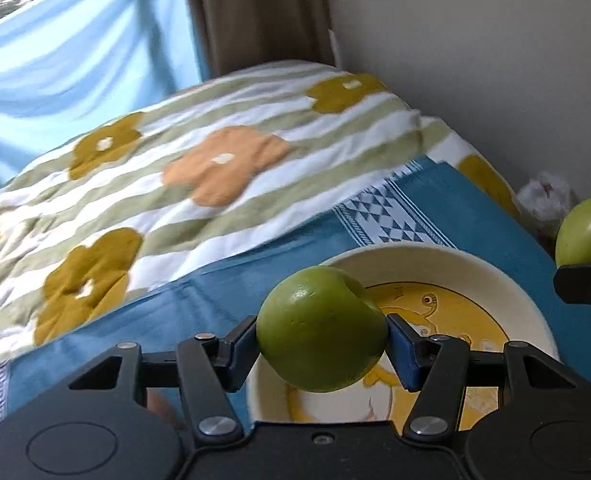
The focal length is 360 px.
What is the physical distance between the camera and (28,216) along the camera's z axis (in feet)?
2.570

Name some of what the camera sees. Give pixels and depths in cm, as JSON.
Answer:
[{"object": "bowl", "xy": [517, 288], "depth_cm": 21.1}]

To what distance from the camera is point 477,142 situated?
0.860m

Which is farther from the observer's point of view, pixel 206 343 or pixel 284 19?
pixel 284 19

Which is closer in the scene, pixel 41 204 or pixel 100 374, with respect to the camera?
pixel 100 374

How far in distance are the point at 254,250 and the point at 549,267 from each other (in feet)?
0.856

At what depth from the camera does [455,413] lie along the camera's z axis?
62 mm

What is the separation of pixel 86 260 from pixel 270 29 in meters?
1.059

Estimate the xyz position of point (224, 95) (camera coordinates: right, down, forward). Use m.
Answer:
(-0.216, -0.424, 0.985)

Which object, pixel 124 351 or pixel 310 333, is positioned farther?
pixel 310 333

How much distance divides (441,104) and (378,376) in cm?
92.4

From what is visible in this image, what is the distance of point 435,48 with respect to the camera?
82.2cm

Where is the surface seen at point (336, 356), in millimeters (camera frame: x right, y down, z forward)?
(14, 41, 120)

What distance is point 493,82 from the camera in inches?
27.83

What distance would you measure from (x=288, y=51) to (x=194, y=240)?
0.990 meters

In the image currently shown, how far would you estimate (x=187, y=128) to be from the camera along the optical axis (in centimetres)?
89.3

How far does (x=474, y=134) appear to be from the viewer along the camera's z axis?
0.856 m

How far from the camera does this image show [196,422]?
0.063m
